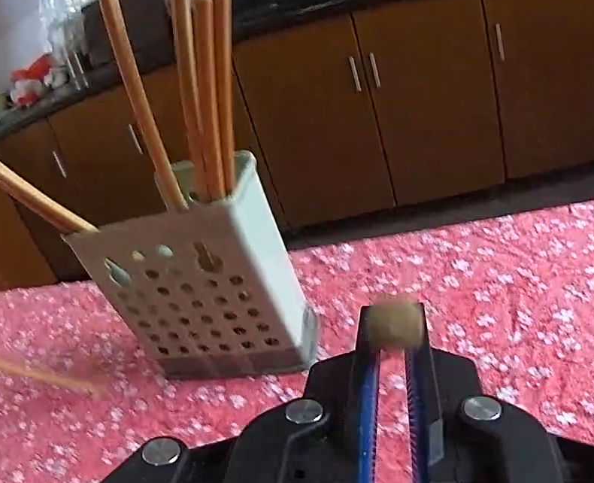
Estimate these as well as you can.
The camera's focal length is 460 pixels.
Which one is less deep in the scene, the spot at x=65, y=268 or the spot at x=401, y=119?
spot at x=401, y=119
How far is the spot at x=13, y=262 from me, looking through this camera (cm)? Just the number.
168
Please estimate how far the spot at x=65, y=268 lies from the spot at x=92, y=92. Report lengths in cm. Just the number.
84
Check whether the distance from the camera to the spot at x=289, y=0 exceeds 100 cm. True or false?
True
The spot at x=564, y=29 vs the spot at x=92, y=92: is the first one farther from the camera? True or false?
False
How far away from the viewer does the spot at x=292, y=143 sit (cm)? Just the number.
144
